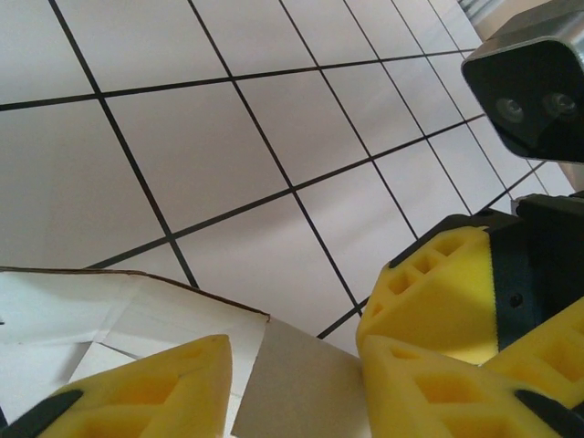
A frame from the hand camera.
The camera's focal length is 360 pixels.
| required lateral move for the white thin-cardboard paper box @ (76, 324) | left |
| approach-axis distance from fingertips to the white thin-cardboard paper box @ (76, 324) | 0.065 m |
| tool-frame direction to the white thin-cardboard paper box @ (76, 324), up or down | down |
